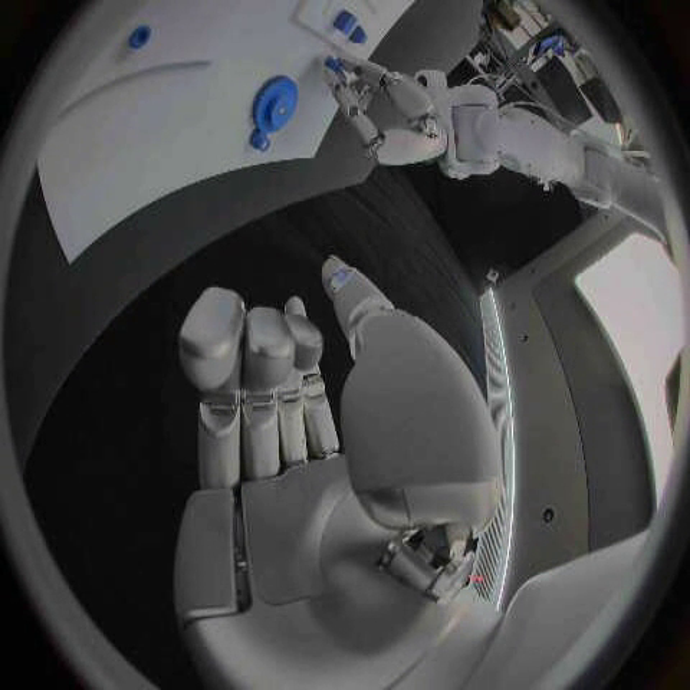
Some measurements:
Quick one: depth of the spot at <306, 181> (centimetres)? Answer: About 37.4 centimetres.
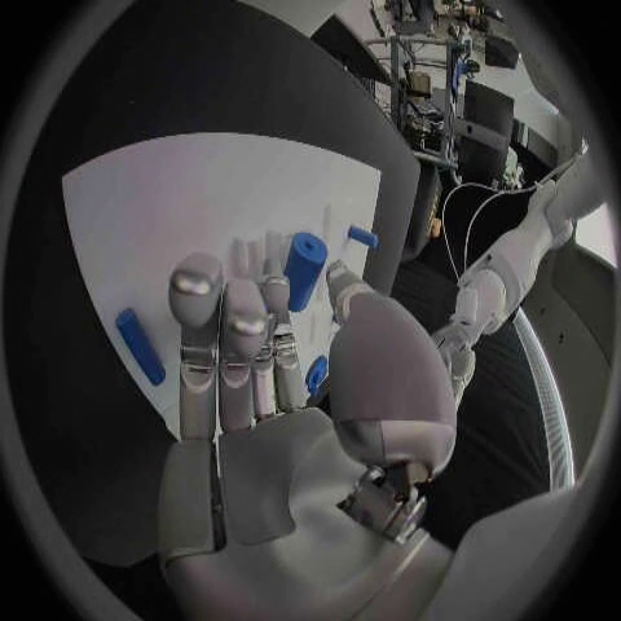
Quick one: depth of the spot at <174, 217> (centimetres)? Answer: About 8.5 centimetres.
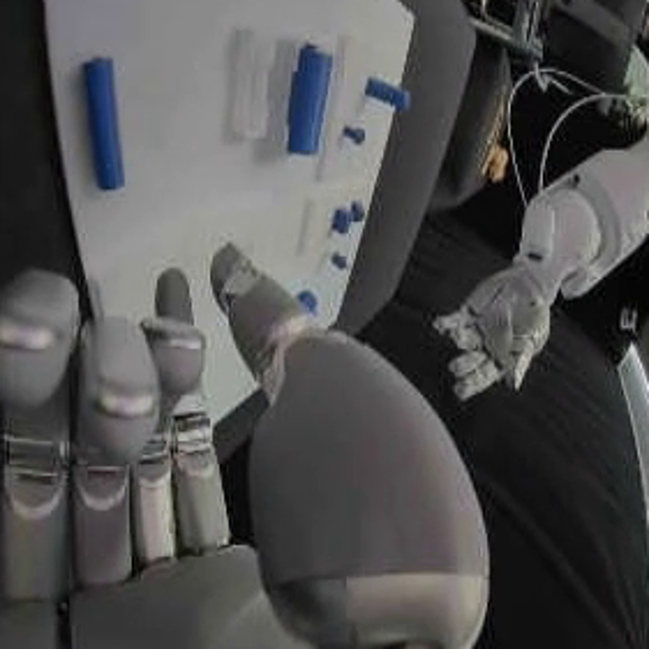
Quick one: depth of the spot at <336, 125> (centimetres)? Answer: About 26.9 centimetres.
